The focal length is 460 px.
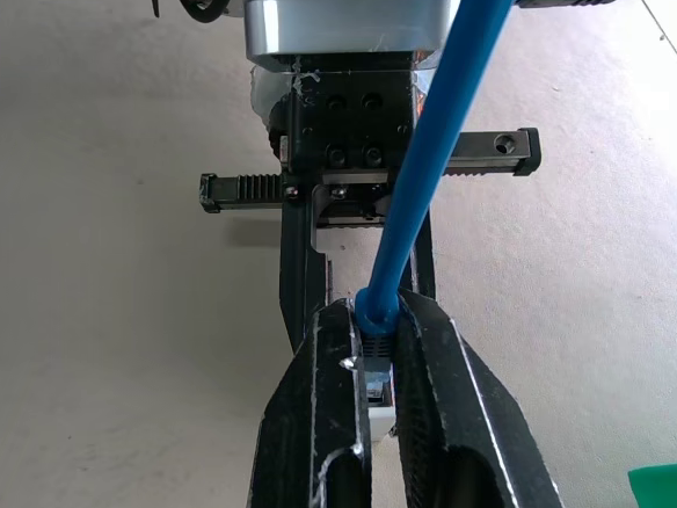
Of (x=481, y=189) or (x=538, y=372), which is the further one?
(x=481, y=189)

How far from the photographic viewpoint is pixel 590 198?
0.651 feet

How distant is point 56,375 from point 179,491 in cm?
5.7

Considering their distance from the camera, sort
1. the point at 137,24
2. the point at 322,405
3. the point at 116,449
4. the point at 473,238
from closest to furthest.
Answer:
the point at 322,405, the point at 116,449, the point at 473,238, the point at 137,24

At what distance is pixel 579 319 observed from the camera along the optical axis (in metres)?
0.17

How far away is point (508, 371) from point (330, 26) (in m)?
0.12

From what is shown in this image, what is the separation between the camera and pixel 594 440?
149mm

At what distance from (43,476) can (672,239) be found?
24.7cm

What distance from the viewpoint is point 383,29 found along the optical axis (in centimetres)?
9.5

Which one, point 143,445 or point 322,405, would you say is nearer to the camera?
point 322,405

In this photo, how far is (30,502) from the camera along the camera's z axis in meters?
0.13

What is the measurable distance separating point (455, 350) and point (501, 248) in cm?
12.3

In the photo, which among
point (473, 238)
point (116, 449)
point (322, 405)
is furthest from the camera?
point (473, 238)

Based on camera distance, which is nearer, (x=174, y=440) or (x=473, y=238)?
(x=174, y=440)

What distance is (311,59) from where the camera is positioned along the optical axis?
0.11m

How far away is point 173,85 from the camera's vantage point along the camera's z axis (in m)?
0.22

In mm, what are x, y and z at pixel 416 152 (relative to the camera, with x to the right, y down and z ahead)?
(11, -14, 64)

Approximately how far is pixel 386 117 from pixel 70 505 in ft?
0.47

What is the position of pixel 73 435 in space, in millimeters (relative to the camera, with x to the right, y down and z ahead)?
(-83, 57, 139)

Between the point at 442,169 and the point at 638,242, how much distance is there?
0.541 feet

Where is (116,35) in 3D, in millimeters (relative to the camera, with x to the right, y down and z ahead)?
(-114, -112, 230)

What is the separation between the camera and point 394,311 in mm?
83

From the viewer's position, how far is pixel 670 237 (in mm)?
192
